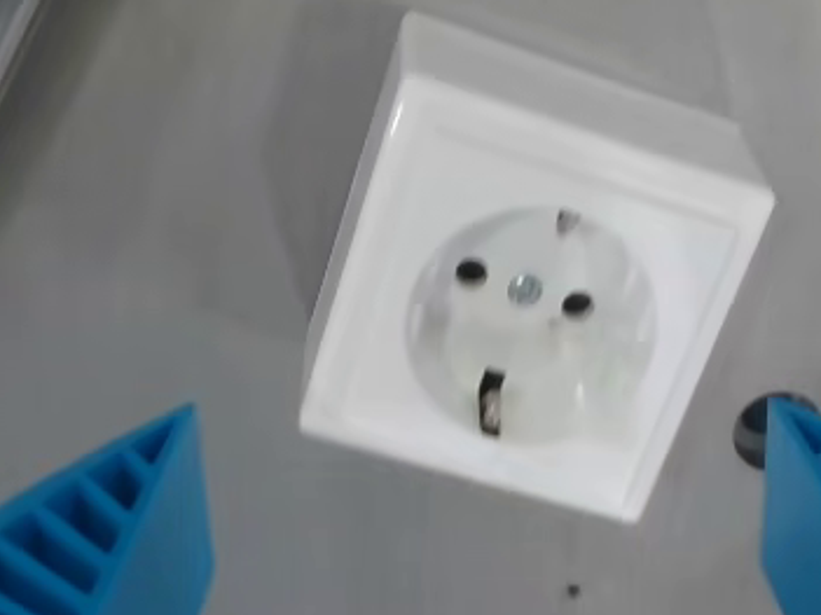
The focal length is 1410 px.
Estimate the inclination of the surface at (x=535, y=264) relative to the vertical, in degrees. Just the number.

83

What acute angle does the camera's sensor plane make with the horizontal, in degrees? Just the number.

21

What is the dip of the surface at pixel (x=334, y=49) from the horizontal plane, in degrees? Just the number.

0

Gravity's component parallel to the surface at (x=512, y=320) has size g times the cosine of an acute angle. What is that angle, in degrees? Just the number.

76

